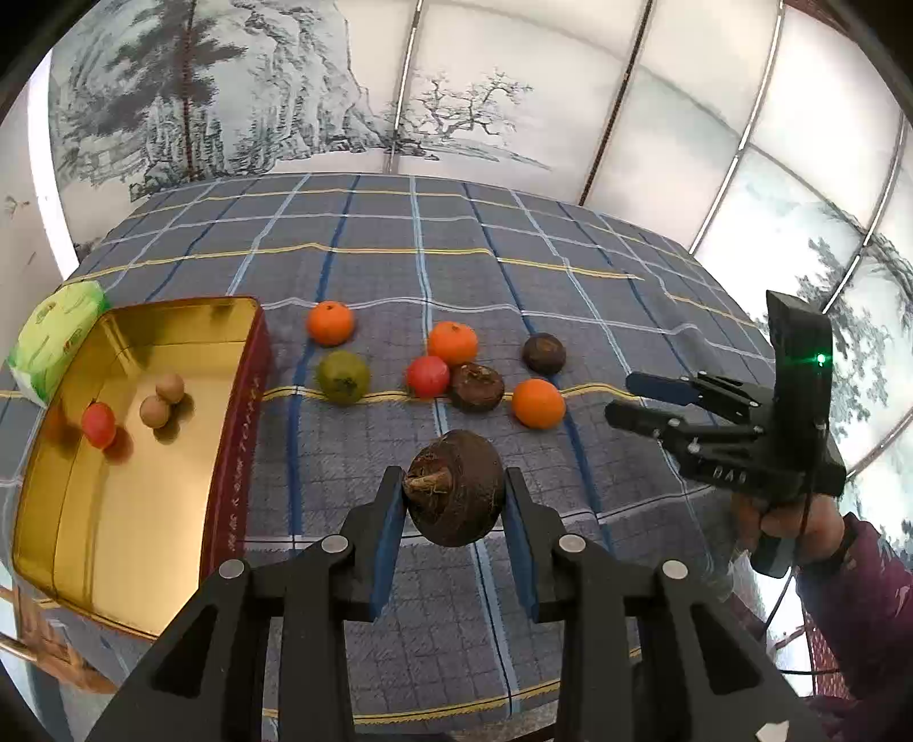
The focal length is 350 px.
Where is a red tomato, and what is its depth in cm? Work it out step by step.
Position in the image: (426, 374)
Edges: (406, 376), (449, 376)
Span in the image = 449 - 406 = 43 px
True span ≈ 3.0 cm
Depth = focal length * true span / span in the image = 350 * 3.0 / 43 = 24.4 cm
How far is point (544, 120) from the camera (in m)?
0.62
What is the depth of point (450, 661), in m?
0.15
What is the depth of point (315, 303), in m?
0.31
